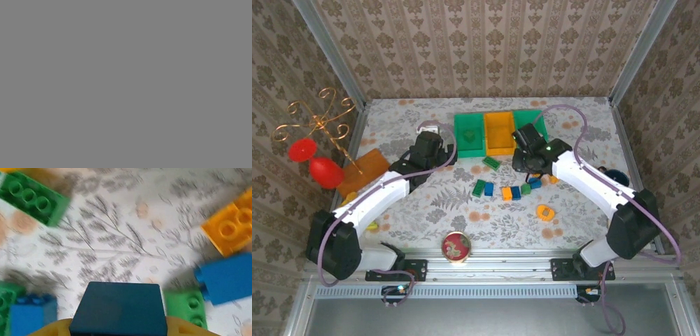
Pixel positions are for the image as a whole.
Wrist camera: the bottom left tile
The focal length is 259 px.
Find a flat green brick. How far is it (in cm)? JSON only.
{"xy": [31, 198], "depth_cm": 24.2}
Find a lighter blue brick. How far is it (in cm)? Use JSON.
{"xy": [230, 278], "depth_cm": 19.1}
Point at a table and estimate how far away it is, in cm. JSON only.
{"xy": [119, 223], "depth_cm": 24.2}
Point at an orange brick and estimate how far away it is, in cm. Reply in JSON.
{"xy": [244, 215], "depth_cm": 20.2}
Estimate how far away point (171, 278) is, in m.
0.231
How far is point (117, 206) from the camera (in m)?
0.243
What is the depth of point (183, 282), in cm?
22.9
